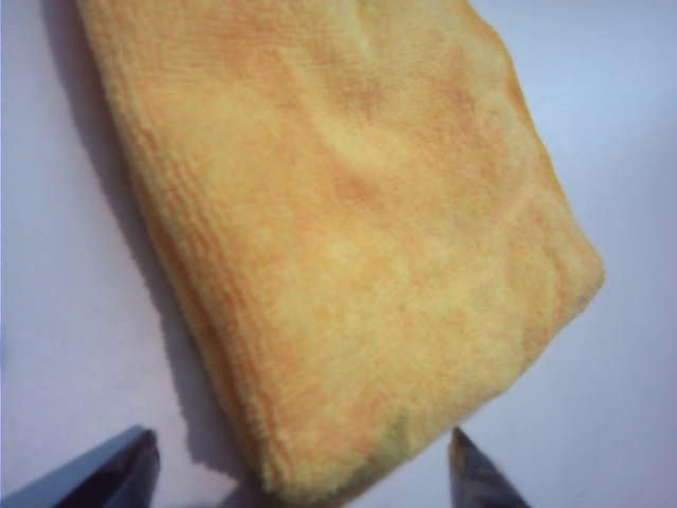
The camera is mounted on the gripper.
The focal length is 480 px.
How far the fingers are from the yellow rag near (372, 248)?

Approximately 2.1 inches.

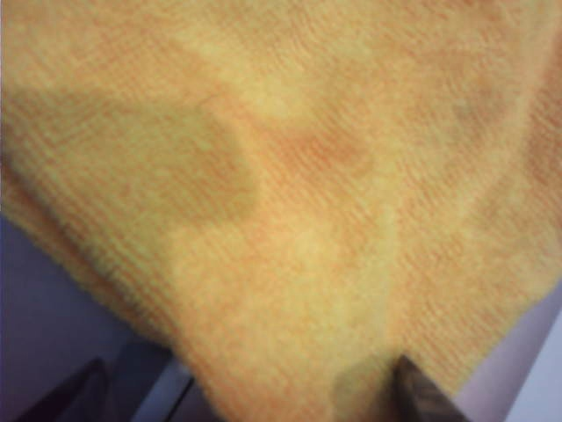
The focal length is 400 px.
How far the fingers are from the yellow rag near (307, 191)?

Approximately 1.8 inches.

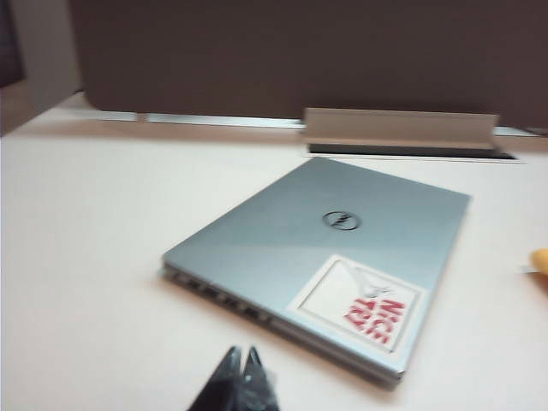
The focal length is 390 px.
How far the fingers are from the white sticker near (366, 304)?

Approximately 9.5 inches.

